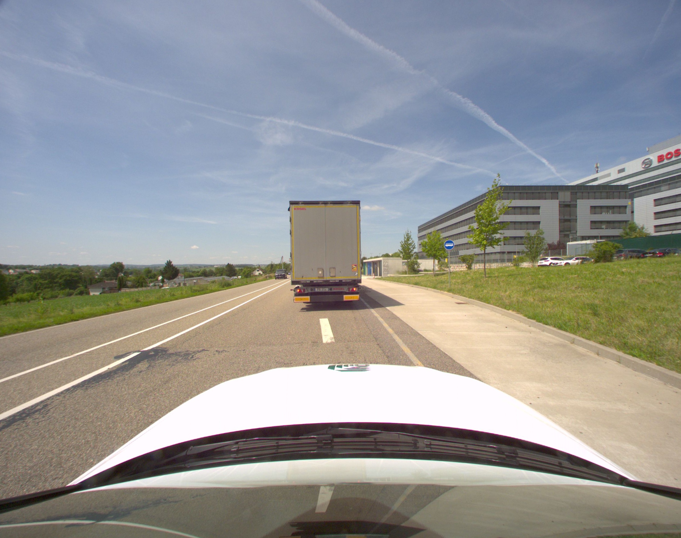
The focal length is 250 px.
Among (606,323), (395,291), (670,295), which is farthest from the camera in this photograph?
(395,291)

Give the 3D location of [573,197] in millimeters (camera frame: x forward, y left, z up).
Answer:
(72099, -64547, 19504)

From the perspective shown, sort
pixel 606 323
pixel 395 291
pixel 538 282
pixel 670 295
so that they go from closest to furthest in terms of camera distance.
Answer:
pixel 606 323 → pixel 670 295 → pixel 538 282 → pixel 395 291

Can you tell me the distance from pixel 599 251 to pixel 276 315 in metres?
31.1

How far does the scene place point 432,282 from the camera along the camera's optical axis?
19289 mm

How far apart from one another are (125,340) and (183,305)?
685 cm

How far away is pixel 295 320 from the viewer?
25.1 ft

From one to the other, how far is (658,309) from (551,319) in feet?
6.60

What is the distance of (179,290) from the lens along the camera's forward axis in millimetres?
20728

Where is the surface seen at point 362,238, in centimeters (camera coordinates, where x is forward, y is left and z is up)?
(935, -63, 106)

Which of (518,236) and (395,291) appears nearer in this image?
(395,291)

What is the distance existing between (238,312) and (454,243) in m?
12.5

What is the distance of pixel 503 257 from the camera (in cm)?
7176

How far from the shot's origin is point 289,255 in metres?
8.90

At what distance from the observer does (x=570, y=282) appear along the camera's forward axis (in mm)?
10010

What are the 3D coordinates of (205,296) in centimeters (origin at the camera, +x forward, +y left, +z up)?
(1764, 971, -199)

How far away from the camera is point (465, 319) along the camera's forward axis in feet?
23.8

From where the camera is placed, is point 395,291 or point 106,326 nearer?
point 106,326

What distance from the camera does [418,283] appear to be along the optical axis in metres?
19.7

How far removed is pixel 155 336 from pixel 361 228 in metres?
6.69

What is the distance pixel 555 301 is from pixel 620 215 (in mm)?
98019

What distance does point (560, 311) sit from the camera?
20.5ft

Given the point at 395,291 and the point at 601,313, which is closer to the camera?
the point at 601,313
